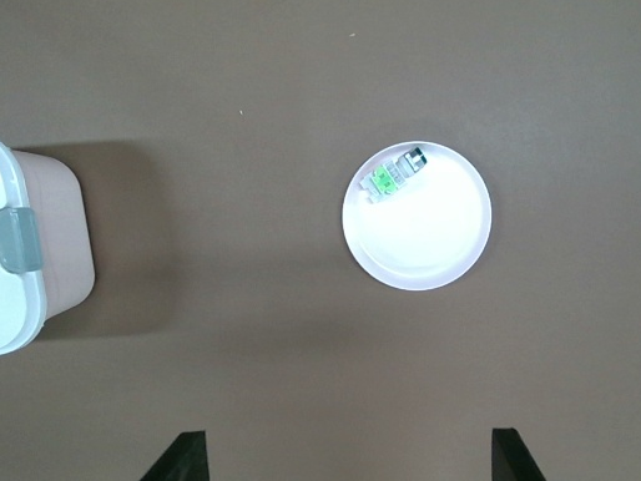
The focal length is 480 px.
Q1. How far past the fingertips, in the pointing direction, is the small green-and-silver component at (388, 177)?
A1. About 432 mm.

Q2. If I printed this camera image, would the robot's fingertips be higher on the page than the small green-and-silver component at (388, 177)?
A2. No.

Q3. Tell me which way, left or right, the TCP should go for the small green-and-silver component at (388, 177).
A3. Right.

